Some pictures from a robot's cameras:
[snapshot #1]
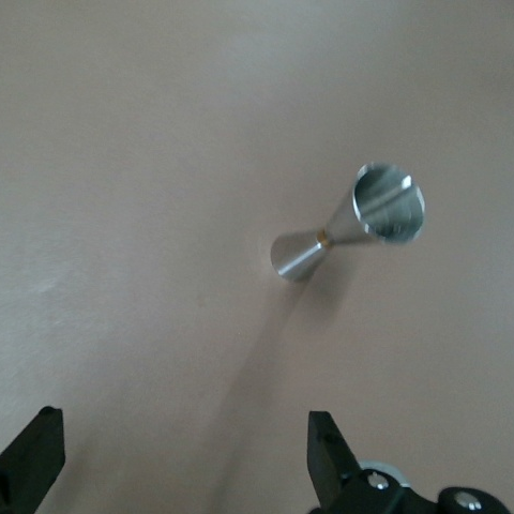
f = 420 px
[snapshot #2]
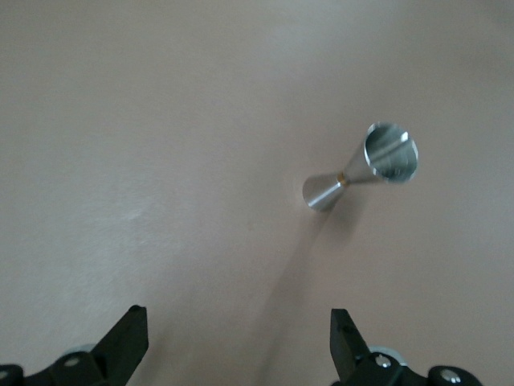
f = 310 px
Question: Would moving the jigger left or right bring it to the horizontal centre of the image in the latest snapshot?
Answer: left

